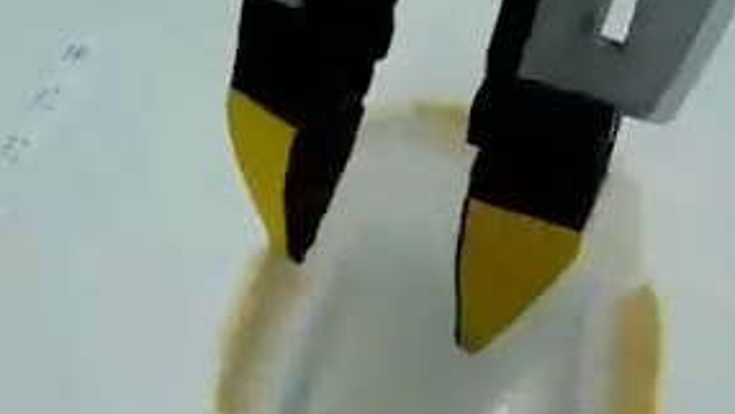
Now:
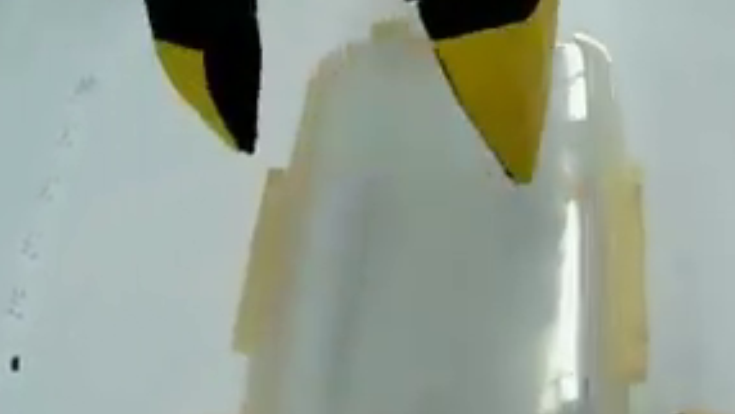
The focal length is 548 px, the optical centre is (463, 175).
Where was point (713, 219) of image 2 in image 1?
[684, 359]
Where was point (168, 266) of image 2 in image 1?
[124, 275]
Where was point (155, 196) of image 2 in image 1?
[124, 197]
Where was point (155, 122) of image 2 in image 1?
[140, 117]
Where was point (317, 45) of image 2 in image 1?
hidden
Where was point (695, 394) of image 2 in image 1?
out of view
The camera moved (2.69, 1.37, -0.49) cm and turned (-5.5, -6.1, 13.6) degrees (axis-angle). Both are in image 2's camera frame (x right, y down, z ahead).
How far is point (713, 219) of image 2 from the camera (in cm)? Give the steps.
In image 1: (684, 359)
Lens distortion: too large to triangulate
Depth by eye ~ 21.4 cm
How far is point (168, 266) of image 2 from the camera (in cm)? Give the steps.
In image 1: (124, 275)
Lens distortion: too large to triangulate
Depth by eye ~ 25.4 cm
